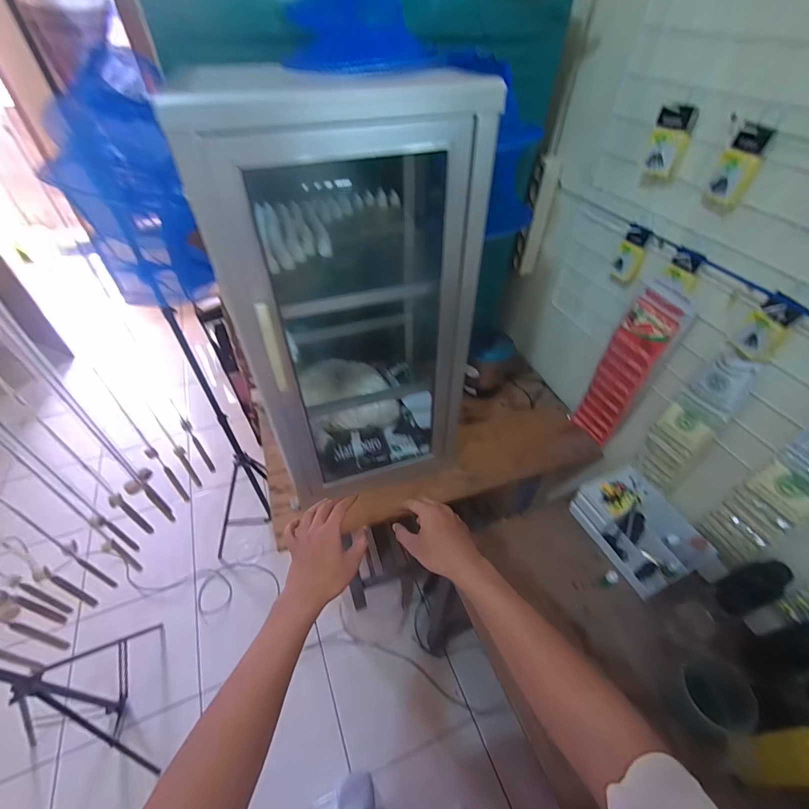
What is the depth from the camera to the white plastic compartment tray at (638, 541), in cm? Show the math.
Edges: (612, 472), (710, 580)
Actual size across the view ~ 31.0 cm
Size in the image = sqrt((710 - 612)**2 + (580 - 472)**2) = 146 px
Focal length ~ 390 px
Distance from the camera = focal length * actual size / size in the image = 390 * 31.0 / 146 = 82.8 cm
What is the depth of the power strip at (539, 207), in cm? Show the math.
Edges: (552, 154), (521, 277)
Actual size across the view ~ 30.8 cm
Size in the image = sqrt((552 - 521)**2 + (277 - 154)**2) = 127 px
Distance from the camera = focal length * actual size / size in the image = 390 * 30.8 / 127 = 94.6 cm
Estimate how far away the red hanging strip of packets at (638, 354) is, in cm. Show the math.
Edges: (674, 290), (582, 429)
Actual size across the view ~ 35.3 cm
Size in the image = sqrt((674 - 582)**2 + (429 - 290)**2) = 167 px
Distance from the camera = focal length * actual size / size in the image = 390 * 35.3 / 167 = 82.4 cm
